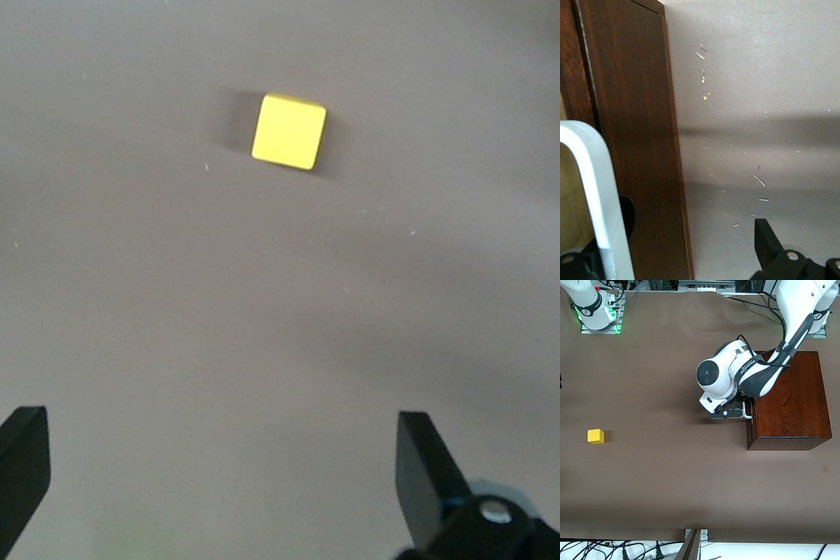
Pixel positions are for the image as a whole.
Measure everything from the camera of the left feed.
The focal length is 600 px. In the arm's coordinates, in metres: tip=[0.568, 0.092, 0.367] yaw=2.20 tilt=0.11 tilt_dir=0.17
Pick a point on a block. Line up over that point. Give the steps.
Block: pixel (290, 132)
Spot straight below the gripper: (271, 188)
Gap right in the image ~ 0.017 m
Gap up in the image ~ 0.053 m
Image right, in the arm's axes = (cos(yaw), sin(yaw)) = (cos(2.20), sin(2.20)) = (-0.589, 0.808)
Image up, in the arm's axes = (-sin(yaw), cos(yaw)) = (-0.808, -0.589)
Move = gap right * image right + gap up * image up = 0.017 * (-0.589, 0.808) + 0.053 * (-0.808, -0.589) = (-0.053, -0.017) m
Goal = tip + move = (0.568, 0.092) + (-0.053, -0.017) = (0.515, 0.075) m
Distance to move = sqrt((-0.053)**2 + (-0.017)**2) = 0.056 m
Lined up already (within 0.02 m)? 0.056 >= 0.02, so no
